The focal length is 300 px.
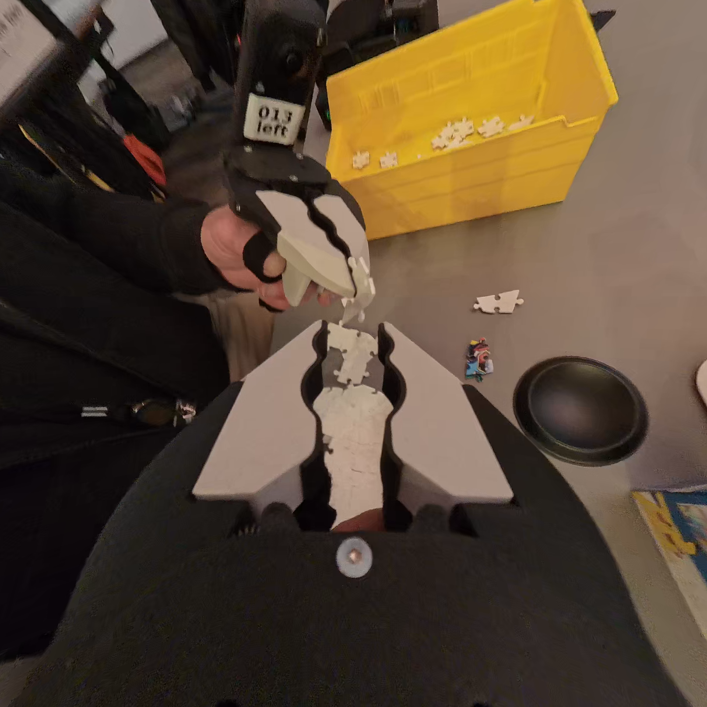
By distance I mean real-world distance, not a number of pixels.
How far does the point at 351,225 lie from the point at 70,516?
28.6 centimetres

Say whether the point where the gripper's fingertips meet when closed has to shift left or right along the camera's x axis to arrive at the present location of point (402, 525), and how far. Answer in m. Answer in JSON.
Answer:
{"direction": "right", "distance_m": 0.039}

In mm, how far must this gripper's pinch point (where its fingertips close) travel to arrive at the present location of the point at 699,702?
295

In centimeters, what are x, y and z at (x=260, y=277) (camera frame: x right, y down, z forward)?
(-6.4, -5.3, 20.5)

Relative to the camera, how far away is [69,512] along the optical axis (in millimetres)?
212

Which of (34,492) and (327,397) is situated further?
(327,397)

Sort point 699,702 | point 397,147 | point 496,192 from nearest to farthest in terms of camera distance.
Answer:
point 699,702 → point 496,192 → point 397,147

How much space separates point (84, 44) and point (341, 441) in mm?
3028

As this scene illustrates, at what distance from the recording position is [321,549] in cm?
5.1

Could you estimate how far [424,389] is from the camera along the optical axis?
0.302 ft

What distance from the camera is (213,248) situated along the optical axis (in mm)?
242

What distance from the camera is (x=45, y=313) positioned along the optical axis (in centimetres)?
23.8

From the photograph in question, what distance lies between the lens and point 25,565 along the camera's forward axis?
0.193m

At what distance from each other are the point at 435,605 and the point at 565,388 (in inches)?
10.18

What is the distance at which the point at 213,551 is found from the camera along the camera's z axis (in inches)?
1.97

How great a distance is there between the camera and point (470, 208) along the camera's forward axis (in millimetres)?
339

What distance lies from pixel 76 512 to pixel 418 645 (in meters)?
0.284

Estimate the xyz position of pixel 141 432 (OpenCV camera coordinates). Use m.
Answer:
(-0.185, 0.069, 0.260)

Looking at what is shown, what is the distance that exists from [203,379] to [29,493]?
166mm

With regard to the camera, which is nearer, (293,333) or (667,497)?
(667,497)

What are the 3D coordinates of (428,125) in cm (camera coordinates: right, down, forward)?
(10.9, -33.3, 43.3)

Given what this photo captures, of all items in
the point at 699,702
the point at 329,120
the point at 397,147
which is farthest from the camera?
the point at 329,120

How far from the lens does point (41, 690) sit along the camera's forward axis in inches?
1.55

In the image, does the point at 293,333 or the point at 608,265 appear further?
the point at 293,333

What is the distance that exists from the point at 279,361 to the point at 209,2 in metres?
2.174

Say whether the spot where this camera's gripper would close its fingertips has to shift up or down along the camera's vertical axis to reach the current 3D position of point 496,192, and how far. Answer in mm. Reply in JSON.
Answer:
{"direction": "up", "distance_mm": 157}

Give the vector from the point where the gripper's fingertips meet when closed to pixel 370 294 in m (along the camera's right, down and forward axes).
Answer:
(0.009, -0.017, 0.003)
